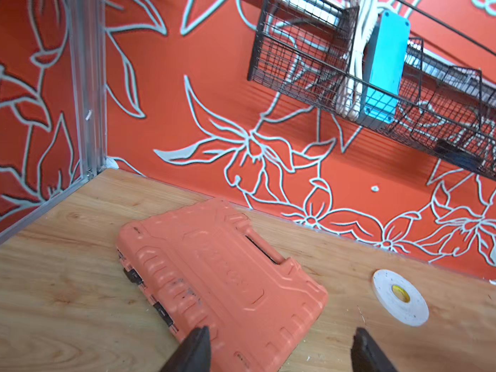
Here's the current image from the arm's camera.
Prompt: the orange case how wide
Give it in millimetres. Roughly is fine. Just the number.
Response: 261

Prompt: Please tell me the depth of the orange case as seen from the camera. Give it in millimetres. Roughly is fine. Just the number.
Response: 313

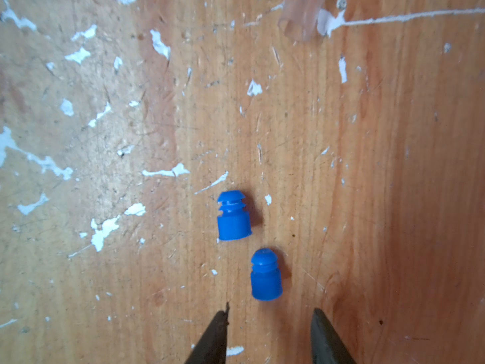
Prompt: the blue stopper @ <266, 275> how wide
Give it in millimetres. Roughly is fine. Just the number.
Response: 16

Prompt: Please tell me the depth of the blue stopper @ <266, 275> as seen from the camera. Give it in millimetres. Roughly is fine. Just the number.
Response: 113

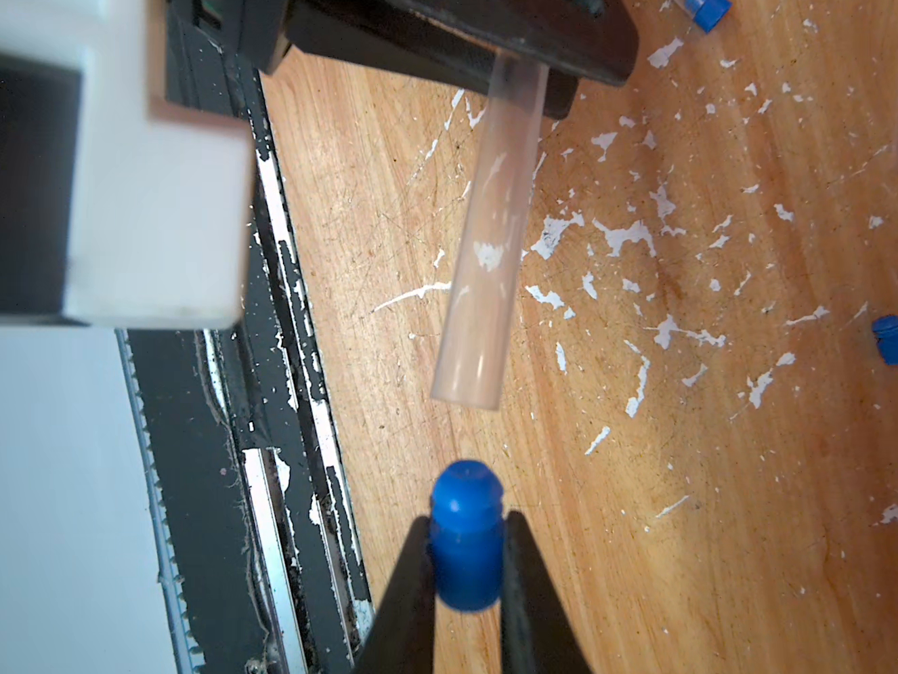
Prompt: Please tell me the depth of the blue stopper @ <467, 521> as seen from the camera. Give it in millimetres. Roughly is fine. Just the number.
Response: 82

